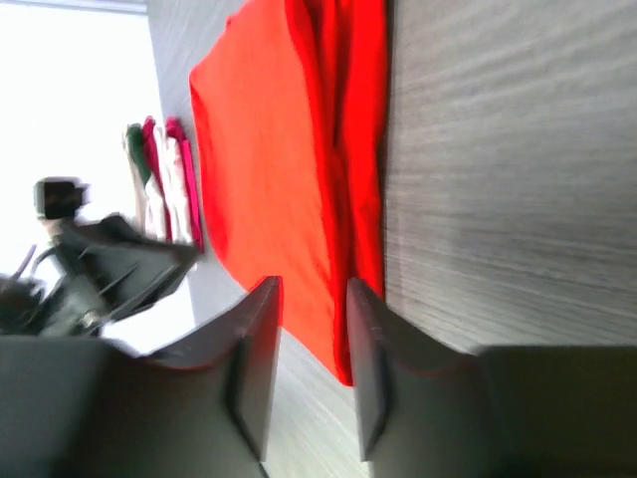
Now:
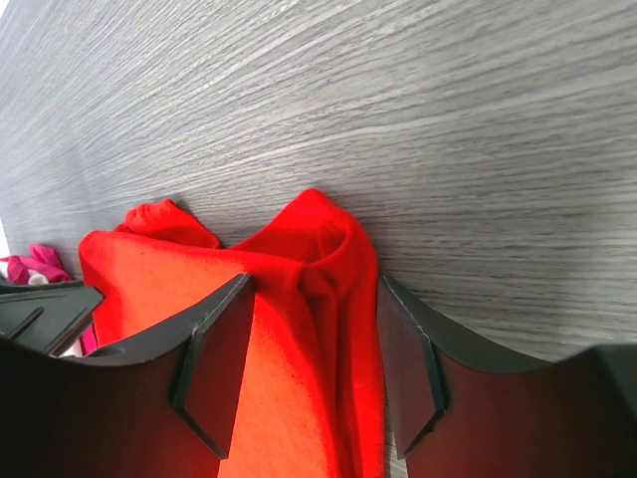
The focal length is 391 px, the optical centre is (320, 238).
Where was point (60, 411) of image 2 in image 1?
on the gripper
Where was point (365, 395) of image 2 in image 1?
[356, 96]
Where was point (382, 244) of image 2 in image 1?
out of view
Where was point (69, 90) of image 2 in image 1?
out of view
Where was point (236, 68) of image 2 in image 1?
out of view
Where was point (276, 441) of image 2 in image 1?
[288, 163]
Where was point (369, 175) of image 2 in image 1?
out of view
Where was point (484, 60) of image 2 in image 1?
out of view
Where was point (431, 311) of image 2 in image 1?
on the gripper
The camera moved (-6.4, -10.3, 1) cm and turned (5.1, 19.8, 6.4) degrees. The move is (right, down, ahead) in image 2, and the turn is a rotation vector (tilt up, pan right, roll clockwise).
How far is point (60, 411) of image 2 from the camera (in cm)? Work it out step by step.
Match in image 1: it moves with the camera, so can't triangulate
Depth by eye ≈ 4.4 cm
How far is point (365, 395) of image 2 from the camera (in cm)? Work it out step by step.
Match in image 1: (356, 96)
Lens distortion: small
With the camera's turn undone = (356, 96) rotated by (-5.1, -19.8, -6.4) degrees = (205, 135)
Parallax in y = 135 - 395 = -260 px
Pixels from centre = 135 - 238 = -103 px
Depth = (focal length · move down - pixels from centre · move ahead) / parallax = (391 · (-10.3) - (-103) · 1) / (-260) = (-4027.3 - (-103)) / (-260) = -3924.3 / (-260) = 15.1 cm
